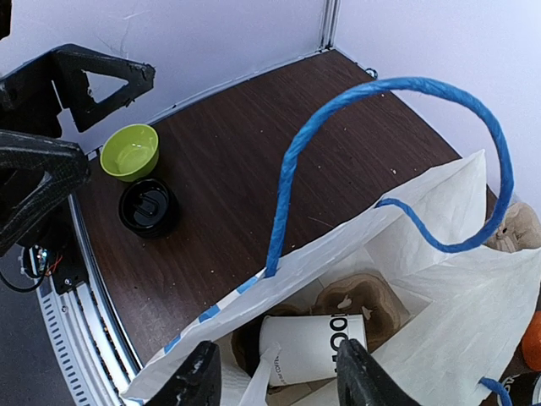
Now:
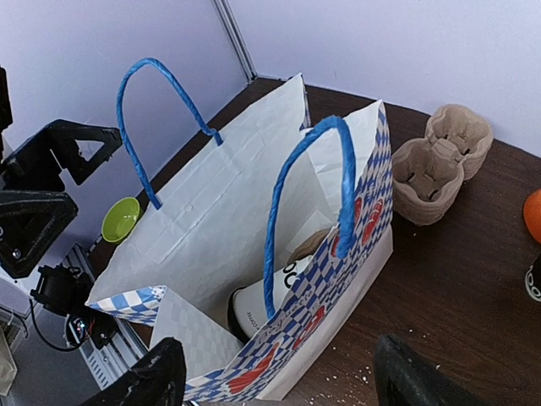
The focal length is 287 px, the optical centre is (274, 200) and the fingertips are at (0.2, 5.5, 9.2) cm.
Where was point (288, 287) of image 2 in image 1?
[334, 351]
